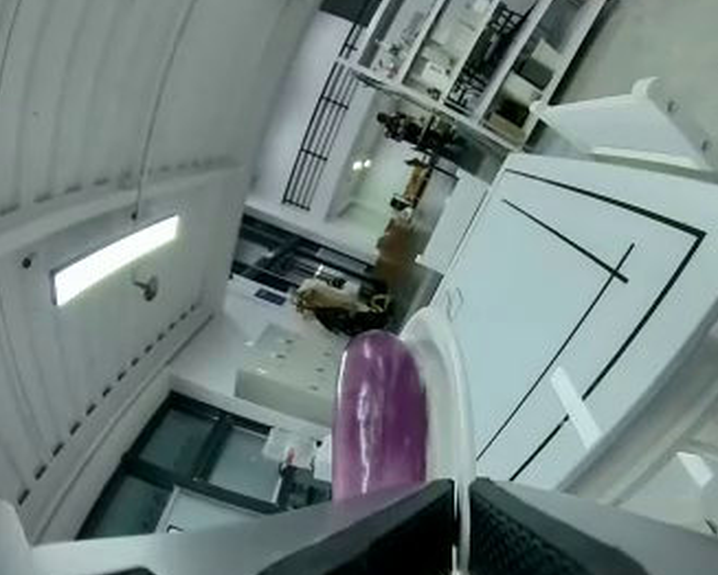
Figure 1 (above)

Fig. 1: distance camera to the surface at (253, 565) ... 56 millimetres
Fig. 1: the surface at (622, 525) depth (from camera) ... 48 millimetres
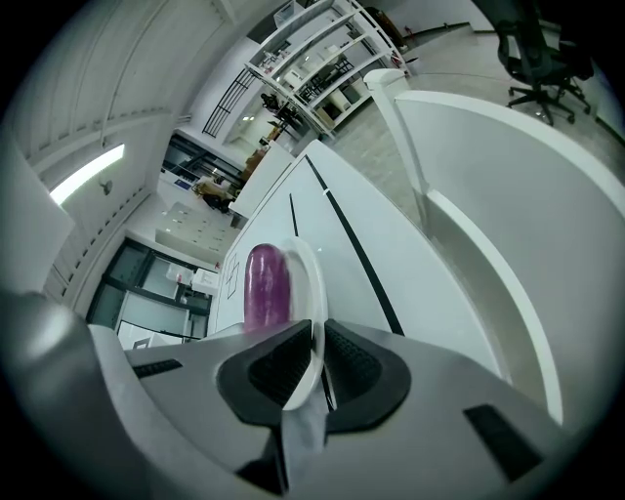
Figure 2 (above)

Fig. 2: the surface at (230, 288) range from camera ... 382 millimetres
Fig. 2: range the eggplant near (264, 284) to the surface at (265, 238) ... 199 millimetres
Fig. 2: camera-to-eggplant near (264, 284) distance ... 135 millimetres
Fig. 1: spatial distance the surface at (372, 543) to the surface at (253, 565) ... 26 millimetres
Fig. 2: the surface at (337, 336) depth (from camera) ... 85 millimetres
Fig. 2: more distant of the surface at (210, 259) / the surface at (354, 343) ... the surface at (210, 259)
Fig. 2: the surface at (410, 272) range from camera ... 96 millimetres
